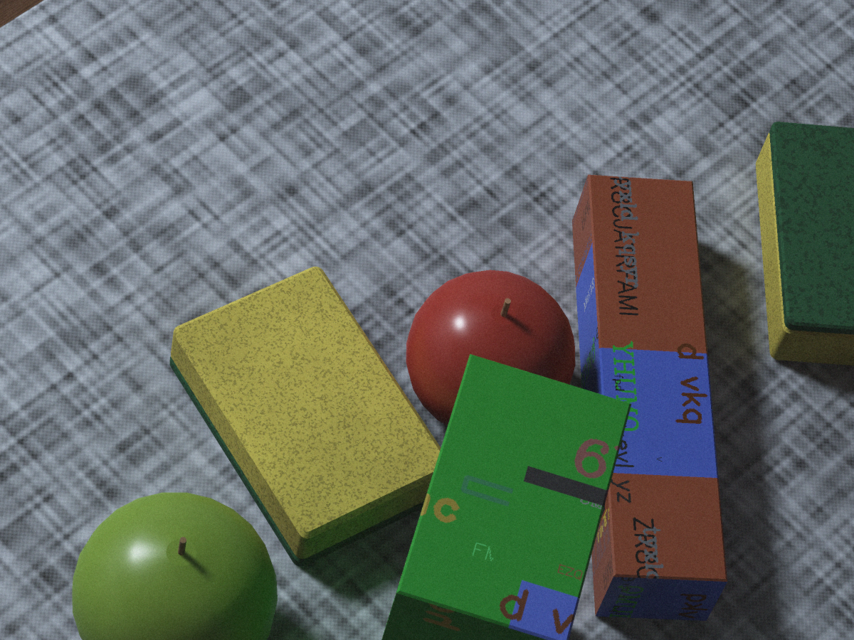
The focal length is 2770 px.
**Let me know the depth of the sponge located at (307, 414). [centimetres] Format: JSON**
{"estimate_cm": 110.9}

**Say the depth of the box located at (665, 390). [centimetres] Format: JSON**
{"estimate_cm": 112.7}

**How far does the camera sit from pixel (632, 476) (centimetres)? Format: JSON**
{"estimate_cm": 110.4}

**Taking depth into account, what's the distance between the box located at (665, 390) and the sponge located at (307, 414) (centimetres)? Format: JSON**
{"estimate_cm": 14.6}

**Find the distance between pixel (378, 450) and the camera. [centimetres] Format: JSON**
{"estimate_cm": 110.5}

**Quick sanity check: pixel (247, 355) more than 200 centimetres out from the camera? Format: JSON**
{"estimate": false}

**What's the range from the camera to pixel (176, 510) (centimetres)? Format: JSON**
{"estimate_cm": 103.4}

